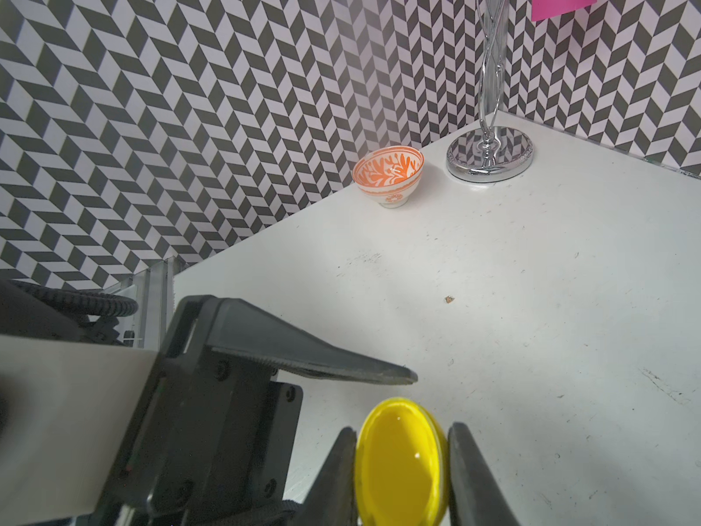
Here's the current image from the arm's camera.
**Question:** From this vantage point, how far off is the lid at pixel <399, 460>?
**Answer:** About 8.6 cm

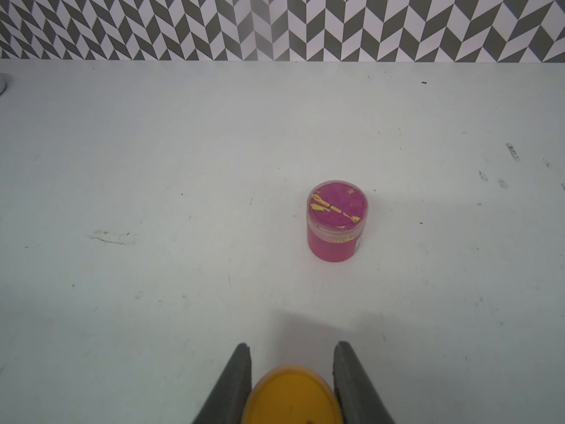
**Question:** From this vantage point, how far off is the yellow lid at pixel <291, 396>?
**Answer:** About 7.9 cm

